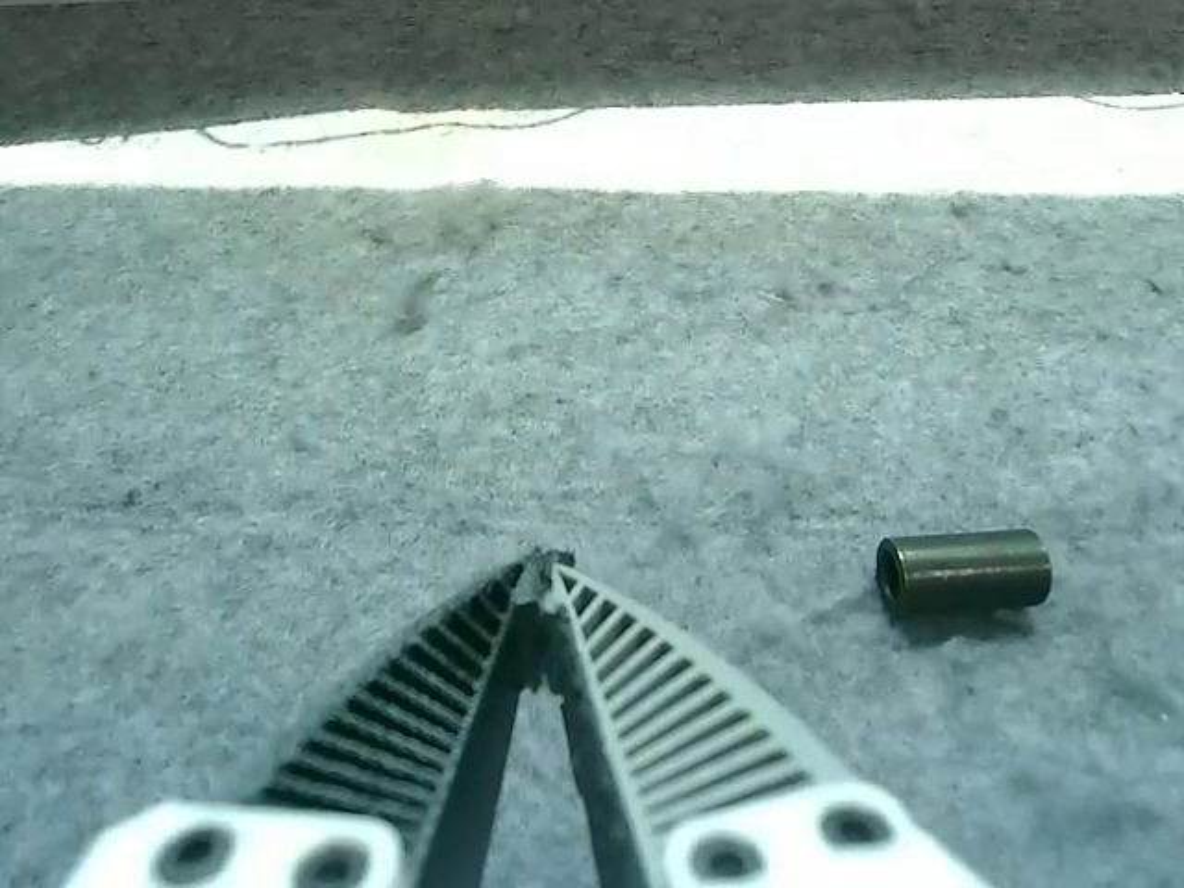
Q: Give me the width of the dark cylinder, please. (in cm) Leave out the unit.
A: 1.7
Q: Tell me the distance from the viewpoint to the dark cylinder. (in cm) Leave out the unit.
A: 19.2
